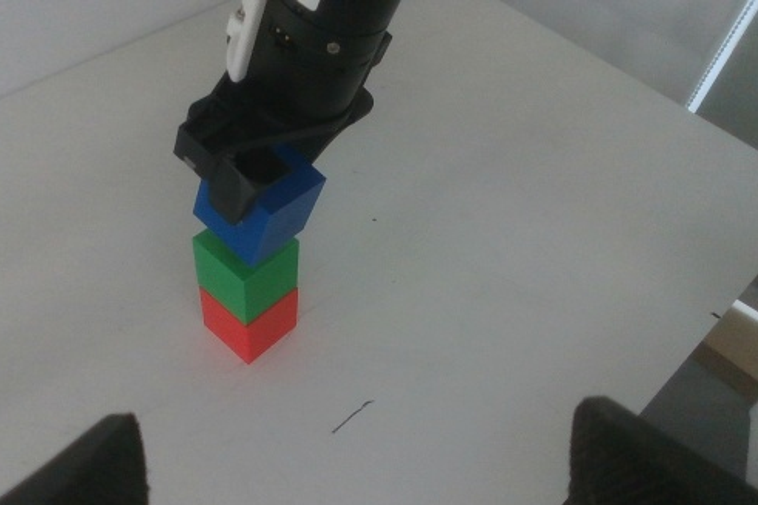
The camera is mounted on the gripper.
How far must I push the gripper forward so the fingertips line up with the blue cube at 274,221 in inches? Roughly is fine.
roughly 11 inches
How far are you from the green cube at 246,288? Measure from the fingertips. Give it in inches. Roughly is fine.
roughly 13 inches
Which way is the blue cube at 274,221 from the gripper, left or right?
left
